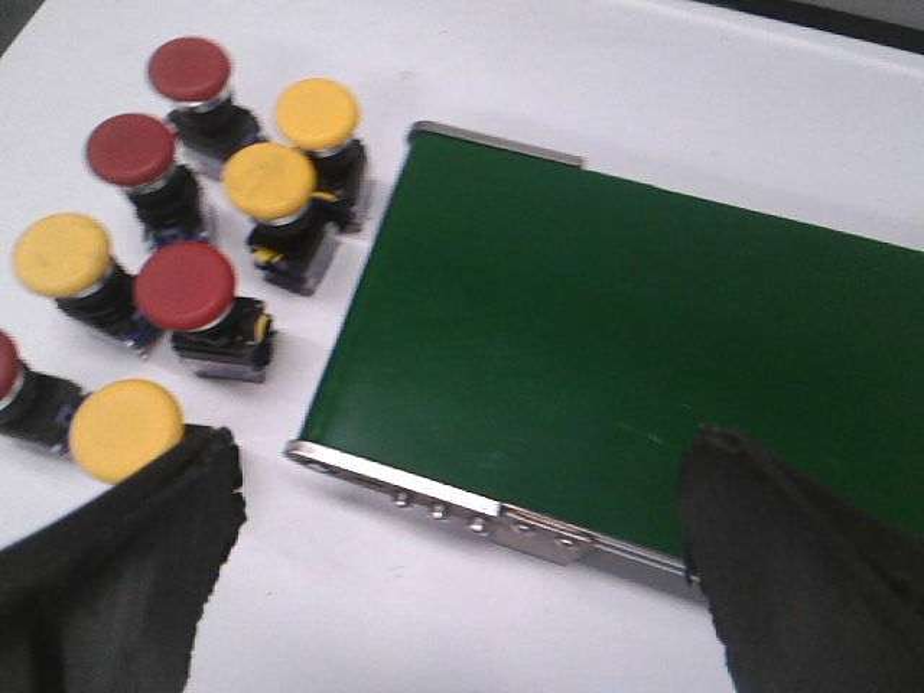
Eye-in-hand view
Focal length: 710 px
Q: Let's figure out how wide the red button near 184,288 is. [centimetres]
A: 3.7 cm
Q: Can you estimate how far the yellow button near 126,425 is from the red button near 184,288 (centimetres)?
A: 5.6 cm
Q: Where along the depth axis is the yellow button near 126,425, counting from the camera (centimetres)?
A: 24.8 cm
